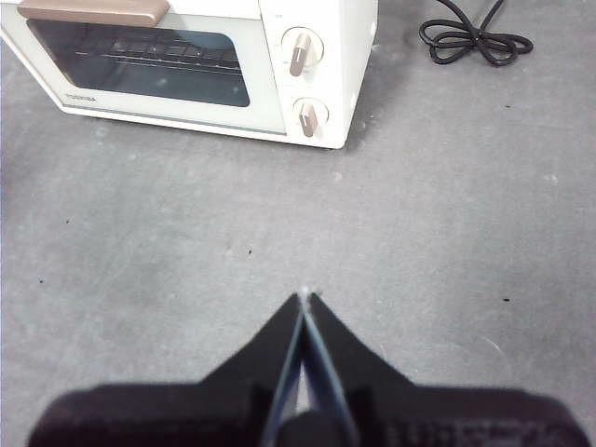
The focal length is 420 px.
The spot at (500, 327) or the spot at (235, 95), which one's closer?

The spot at (500, 327) sits closer.

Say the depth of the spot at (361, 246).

About 428 mm from the camera.

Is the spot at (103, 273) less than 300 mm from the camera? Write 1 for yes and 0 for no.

0

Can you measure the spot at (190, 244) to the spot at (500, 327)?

~313 mm

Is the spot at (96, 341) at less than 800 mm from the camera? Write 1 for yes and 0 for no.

1

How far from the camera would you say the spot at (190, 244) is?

I'd estimate 448 mm.

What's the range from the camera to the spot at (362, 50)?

That's 466 mm.

